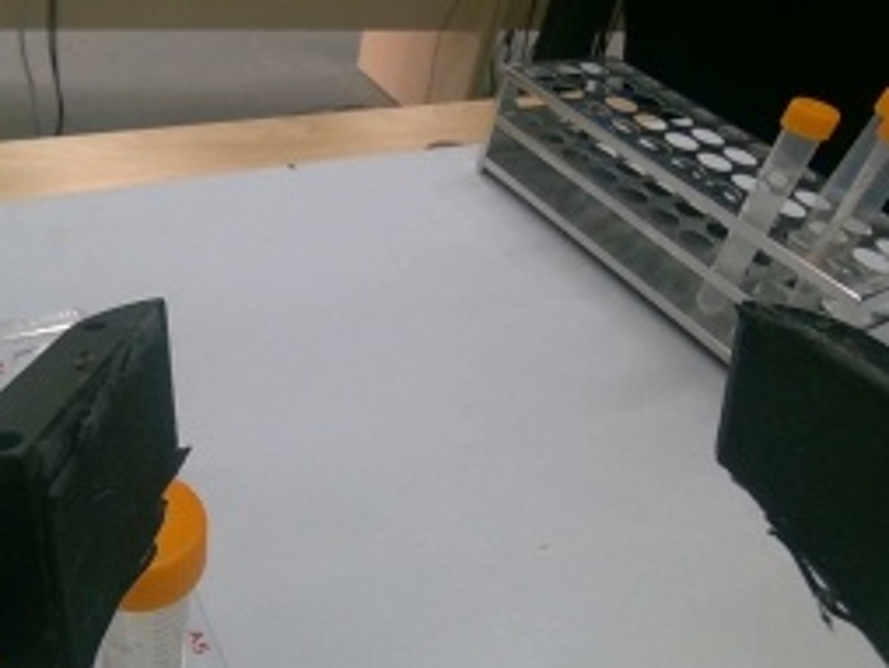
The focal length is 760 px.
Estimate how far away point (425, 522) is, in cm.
28.4
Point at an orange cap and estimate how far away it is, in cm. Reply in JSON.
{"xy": [166, 582], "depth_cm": 12.1}
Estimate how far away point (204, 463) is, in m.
0.287
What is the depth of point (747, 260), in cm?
36.7
